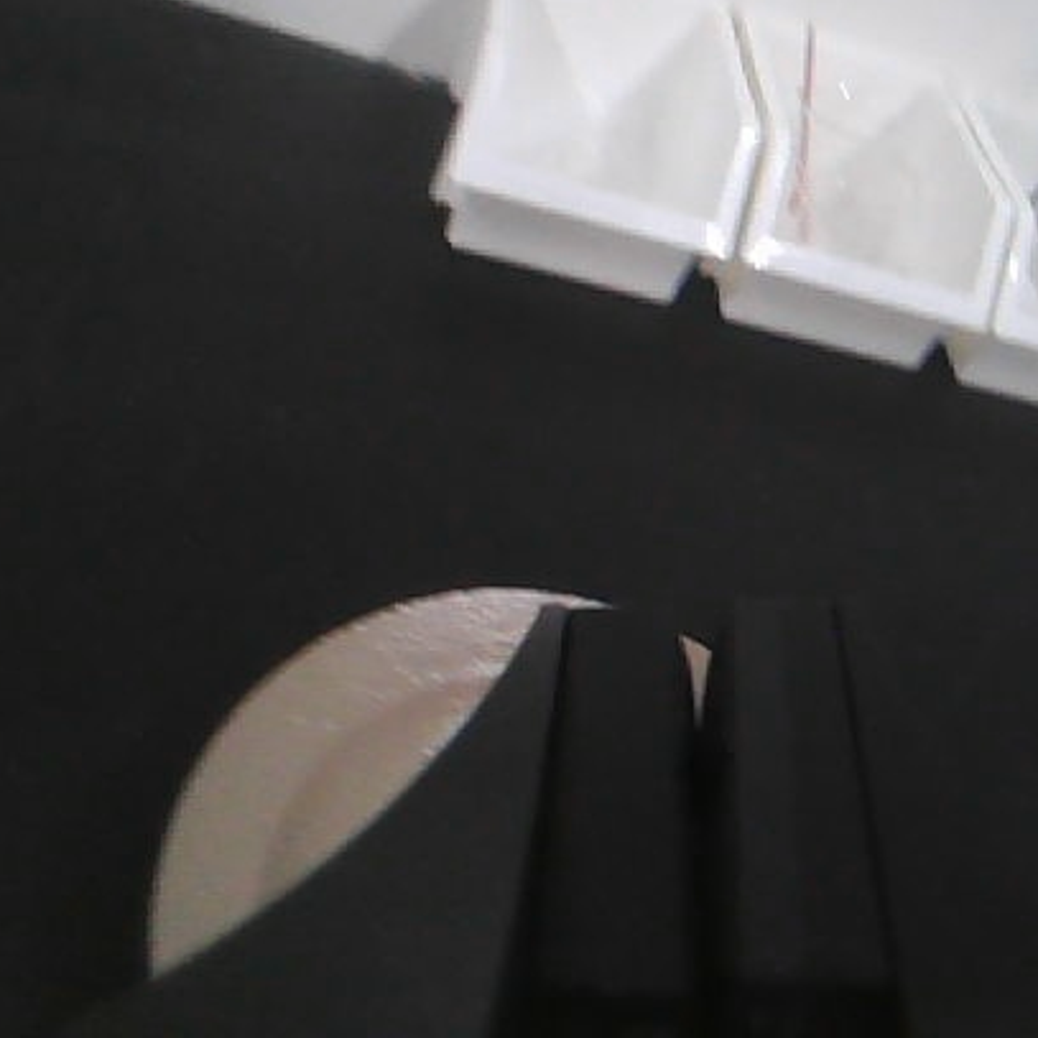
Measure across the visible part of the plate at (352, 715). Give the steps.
True size ≈ 14.5 cm
Opposite edges: (151, 911), (483, 590)
Size in pixels = √((483 − 151)² + (911 − 590)²) = 462 px
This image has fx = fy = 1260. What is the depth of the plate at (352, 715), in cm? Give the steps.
Depth = focal length × true size / size in pixels = 1260 × 14.5 / 462 = 39.5 cm
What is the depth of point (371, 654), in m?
0.40
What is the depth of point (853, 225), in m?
0.85
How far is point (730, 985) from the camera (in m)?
0.07
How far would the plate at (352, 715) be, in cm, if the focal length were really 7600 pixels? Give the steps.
Depth = focal length × true size / size in pixels = 7600 × 14.5 / 462 = 238.5 cm
